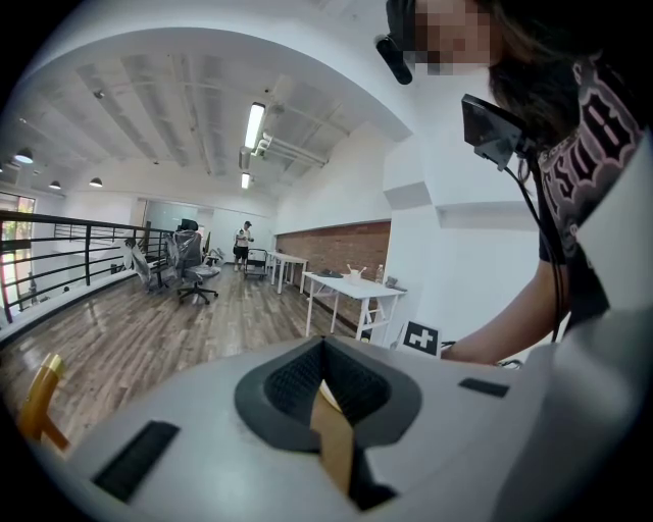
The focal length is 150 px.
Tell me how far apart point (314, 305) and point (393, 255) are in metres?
1.828

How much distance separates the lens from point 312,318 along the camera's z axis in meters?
2.167

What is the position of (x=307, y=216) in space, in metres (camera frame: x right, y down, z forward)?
(-0.387, -0.964, 3.250)

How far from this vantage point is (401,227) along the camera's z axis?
129.0 centimetres

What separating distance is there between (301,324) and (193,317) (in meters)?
1.355

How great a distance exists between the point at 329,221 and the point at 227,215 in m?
4.118

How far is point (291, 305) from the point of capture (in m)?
2.538

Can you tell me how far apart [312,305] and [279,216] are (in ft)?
13.144

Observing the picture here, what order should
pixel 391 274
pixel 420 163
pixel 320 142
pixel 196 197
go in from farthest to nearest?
pixel 196 197
pixel 320 142
pixel 391 274
pixel 420 163

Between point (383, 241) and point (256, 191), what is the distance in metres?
5.036

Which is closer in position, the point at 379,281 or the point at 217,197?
the point at 379,281

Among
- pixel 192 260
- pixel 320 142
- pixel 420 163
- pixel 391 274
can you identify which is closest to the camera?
pixel 420 163

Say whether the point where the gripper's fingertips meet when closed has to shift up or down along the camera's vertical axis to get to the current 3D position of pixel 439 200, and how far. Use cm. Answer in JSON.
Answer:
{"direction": "up", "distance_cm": 52.9}

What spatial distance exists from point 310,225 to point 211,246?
3801 millimetres

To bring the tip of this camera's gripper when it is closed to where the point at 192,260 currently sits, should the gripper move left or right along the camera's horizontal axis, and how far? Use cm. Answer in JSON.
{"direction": "left", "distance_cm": 206.1}

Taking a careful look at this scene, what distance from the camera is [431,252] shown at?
3.482 feet

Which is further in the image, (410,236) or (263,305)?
(263,305)

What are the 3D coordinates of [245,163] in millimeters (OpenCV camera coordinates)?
(-1843, -2248, 2965)

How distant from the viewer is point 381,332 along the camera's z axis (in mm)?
1307

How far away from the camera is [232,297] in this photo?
2.375 meters

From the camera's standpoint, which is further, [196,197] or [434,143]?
[196,197]

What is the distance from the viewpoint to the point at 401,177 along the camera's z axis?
1.124 m

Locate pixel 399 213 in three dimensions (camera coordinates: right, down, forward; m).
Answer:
(0.685, -0.440, 1.313)

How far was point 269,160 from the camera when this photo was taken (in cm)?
321.1

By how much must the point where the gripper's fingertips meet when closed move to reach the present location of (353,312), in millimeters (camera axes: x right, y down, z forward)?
(364, 633, 1856)

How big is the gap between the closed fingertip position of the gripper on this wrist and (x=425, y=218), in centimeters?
133.3

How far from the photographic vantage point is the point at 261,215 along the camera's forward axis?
5198mm
